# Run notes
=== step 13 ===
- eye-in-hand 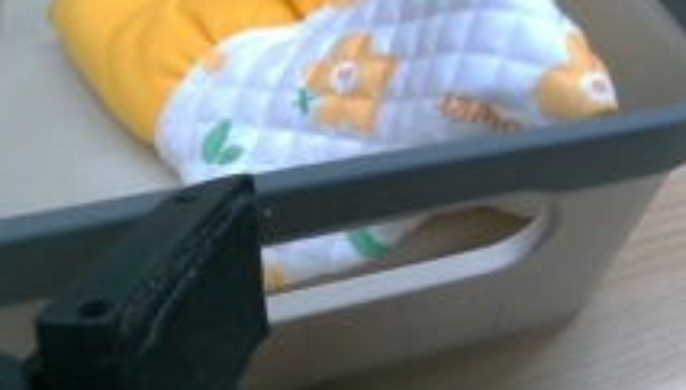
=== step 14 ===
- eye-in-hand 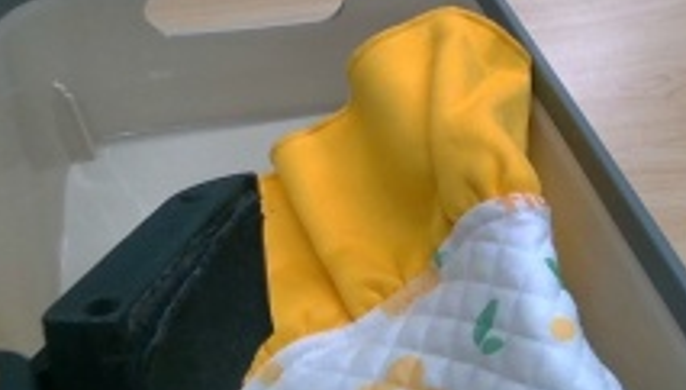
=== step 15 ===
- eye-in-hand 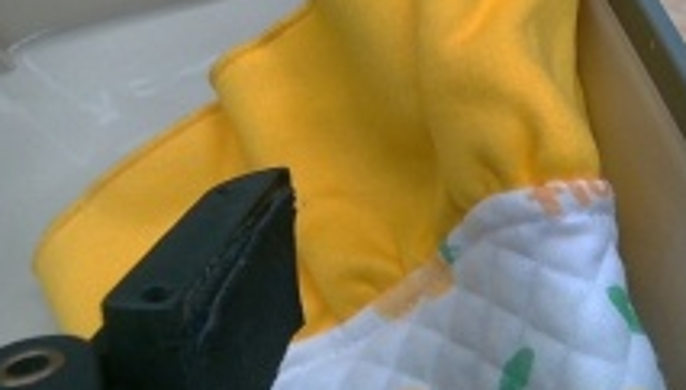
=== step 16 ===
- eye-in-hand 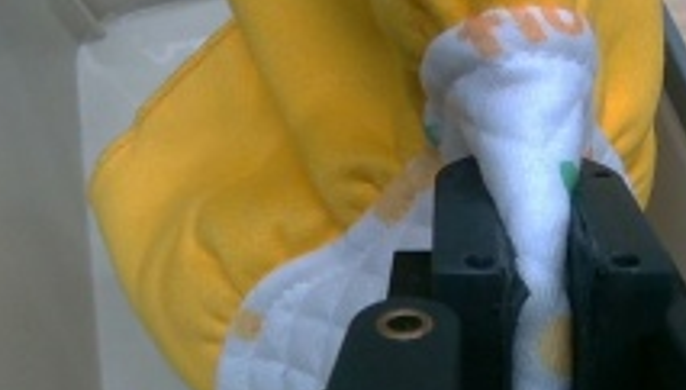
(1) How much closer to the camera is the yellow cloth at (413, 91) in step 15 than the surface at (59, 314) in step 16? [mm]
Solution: 87 millimetres
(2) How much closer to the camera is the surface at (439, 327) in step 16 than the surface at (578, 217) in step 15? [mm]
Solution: 47 millimetres
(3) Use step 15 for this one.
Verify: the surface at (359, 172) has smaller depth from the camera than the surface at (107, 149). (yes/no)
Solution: yes
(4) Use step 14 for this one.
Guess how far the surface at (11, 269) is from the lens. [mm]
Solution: 245 millimetres
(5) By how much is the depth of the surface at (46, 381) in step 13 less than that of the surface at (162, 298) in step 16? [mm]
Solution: 110 millimetres
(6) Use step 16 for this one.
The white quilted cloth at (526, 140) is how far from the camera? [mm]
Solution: 85 millimetres
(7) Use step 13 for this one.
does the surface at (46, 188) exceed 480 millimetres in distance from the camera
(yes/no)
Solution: no
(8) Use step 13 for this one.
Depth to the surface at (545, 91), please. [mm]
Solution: 154 millimetres
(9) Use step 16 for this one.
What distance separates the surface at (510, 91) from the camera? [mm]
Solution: 85 millimetres
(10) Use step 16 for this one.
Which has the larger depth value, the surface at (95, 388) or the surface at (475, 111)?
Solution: the surface at (95, 388)
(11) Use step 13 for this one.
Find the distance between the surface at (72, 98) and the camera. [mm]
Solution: 251 millimetres
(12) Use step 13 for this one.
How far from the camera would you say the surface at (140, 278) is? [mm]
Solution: 73 millimetres
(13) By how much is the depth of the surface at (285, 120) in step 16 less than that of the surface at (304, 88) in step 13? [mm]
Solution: 45 millimetres
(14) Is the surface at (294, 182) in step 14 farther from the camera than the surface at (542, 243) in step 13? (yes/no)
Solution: yes
